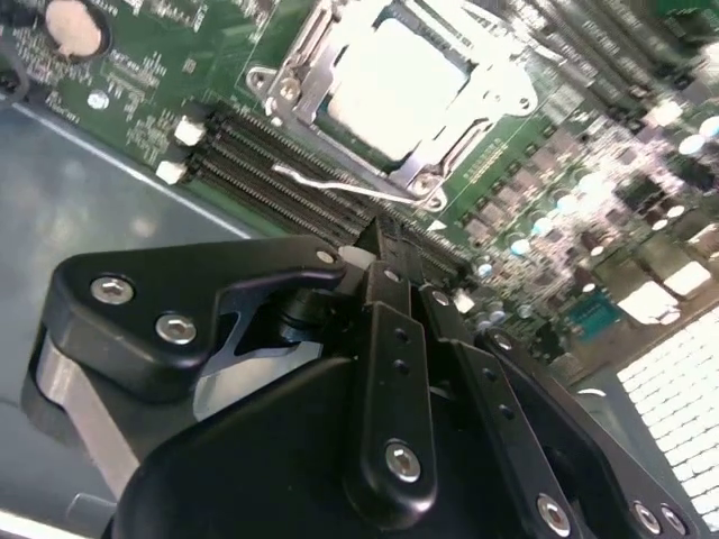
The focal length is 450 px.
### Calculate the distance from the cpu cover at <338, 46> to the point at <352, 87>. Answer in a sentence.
The vector from the cpu cover at <338, 46> to the point at <352, 87> has a length of 1.5 cm.

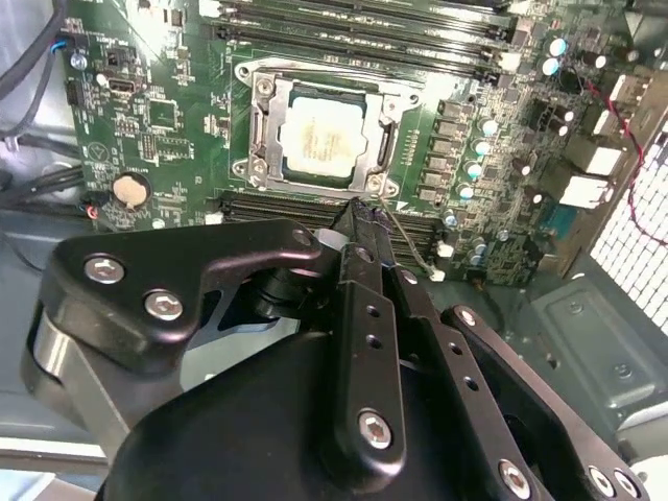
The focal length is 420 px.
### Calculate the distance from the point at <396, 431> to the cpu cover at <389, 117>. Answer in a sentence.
The vector from the point at <396, 431> to the cpu cover at <389, 117> has a length of 19.6 cm.

